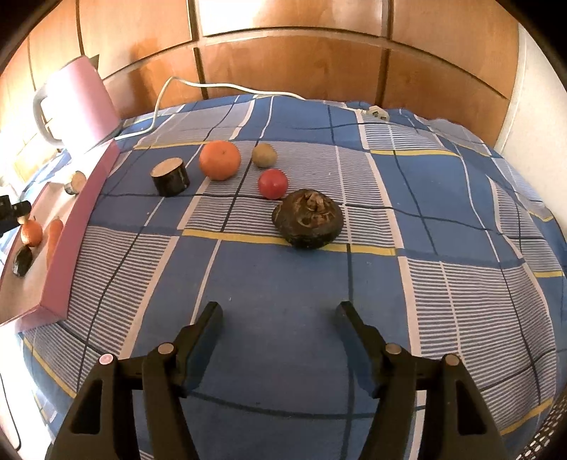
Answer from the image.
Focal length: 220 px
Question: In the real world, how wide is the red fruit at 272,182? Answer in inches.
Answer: About 1.0 inches.

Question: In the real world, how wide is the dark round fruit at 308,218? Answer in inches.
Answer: About 1.7 inches.

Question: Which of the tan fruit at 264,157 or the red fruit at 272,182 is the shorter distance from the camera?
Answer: The red fruit is closest.

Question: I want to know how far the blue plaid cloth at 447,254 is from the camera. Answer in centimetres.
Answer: 14.0 centimetres.

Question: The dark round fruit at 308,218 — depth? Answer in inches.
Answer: The depth is 5.3 inches.

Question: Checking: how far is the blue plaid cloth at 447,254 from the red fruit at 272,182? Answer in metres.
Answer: Roughly 0.158 metres in a straight line.

